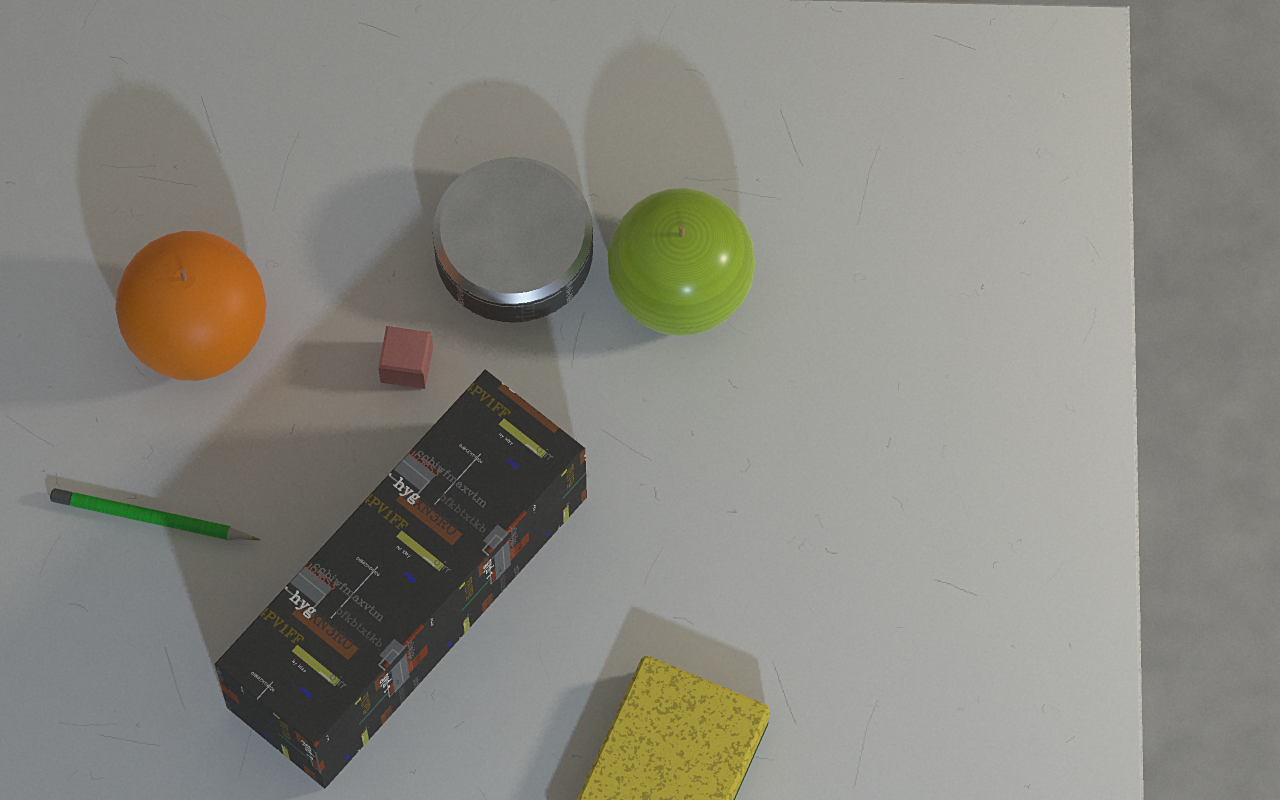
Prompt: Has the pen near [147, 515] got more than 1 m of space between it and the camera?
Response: Yep

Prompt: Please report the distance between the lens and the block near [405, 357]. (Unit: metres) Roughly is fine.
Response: Around 2.3 m

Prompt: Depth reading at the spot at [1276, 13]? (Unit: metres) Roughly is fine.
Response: Around 3.3 m

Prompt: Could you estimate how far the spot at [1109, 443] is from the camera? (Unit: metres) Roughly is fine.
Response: Around 2.4 m

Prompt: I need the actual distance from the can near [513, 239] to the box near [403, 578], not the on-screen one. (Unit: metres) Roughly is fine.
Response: Around 0.2 m

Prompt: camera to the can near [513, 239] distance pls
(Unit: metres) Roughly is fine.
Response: Around 2.4 m

